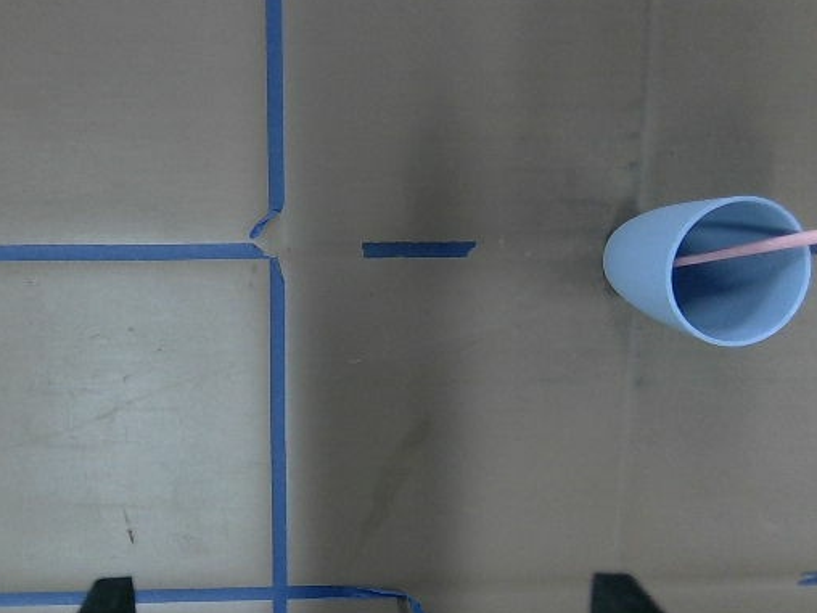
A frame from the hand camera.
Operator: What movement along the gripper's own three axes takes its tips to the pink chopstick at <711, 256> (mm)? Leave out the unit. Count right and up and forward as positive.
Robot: (224, 62, 284)
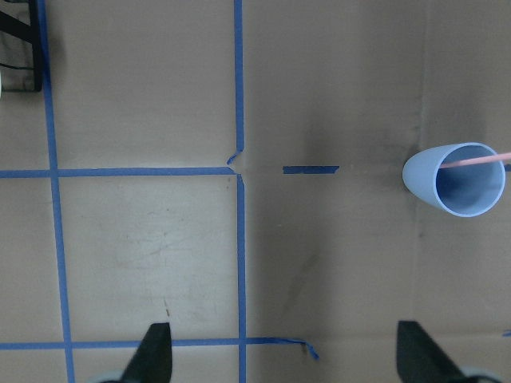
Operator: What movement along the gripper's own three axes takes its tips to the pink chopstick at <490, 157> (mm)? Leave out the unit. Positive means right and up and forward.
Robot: (230, 70, 231)
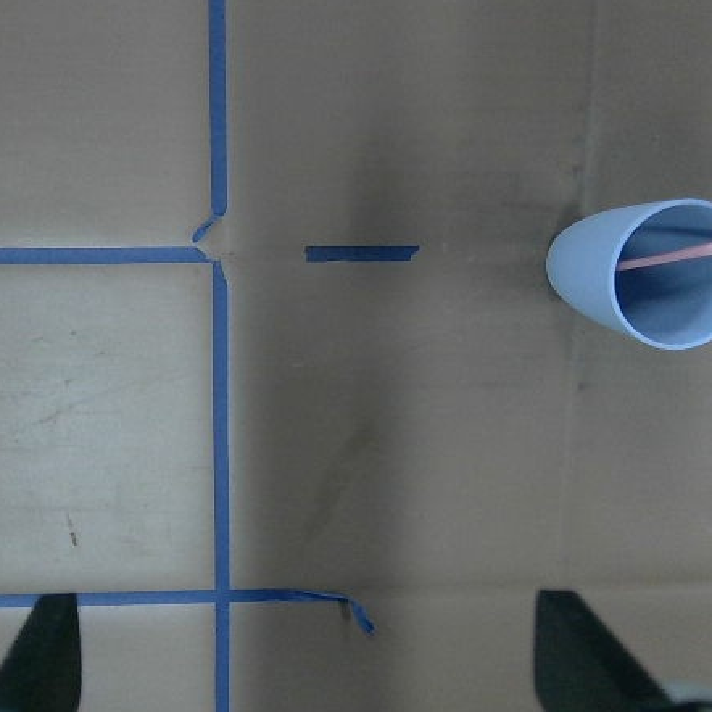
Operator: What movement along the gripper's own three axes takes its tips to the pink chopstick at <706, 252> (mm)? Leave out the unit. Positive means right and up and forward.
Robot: (231, 75, 249)
